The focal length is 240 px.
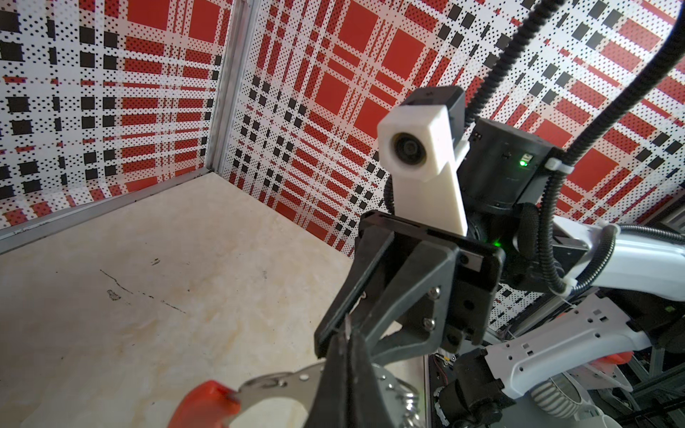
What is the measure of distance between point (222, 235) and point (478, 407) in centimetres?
57.1

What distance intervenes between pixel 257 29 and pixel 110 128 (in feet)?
1.220

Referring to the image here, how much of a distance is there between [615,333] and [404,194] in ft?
1.273

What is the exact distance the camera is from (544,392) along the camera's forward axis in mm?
563

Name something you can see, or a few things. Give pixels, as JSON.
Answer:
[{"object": "close keyring", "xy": [273, 384]}]

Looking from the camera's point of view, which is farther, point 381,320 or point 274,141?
point 274,141

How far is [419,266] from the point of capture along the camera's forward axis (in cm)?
13.4

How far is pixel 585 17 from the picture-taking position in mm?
435

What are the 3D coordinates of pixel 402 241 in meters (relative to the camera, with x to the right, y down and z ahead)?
(0.036, 0.019, 0.160)

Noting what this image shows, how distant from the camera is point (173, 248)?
1.526ft

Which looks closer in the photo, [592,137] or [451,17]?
[592,137]

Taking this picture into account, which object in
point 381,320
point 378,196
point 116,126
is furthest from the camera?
point 378,196

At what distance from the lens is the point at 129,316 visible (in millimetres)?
354

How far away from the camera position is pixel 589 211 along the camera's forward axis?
0.556 m

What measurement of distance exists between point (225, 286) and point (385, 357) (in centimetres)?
42.0

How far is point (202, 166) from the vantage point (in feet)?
2.334

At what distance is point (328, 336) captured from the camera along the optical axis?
0.115 m

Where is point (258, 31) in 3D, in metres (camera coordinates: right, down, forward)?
(-0.217, -0.406, 0.579)
